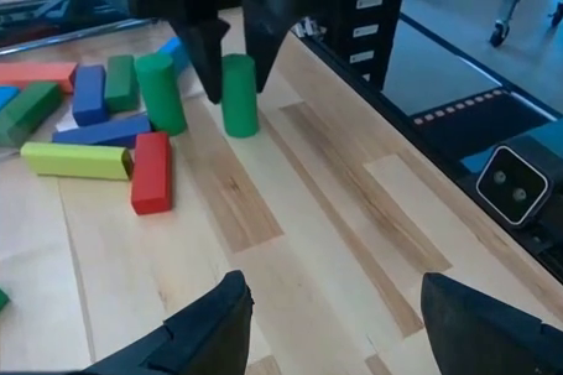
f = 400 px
Prompt: Quick one: is the red bar at (150, 172) under 5.1 centimetres wide? (yes/no)
Response: yes

Prompt: What's the straight distance from the yellow-green bar at (79, 160) over to the red bar at (150, 172)?
Response: 5.2 centimetres

